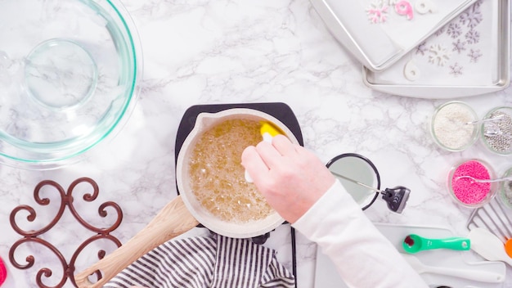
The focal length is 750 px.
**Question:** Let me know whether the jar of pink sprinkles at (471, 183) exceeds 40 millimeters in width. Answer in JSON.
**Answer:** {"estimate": true}

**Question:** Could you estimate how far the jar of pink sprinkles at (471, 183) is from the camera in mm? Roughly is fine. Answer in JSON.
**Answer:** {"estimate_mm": 1067}

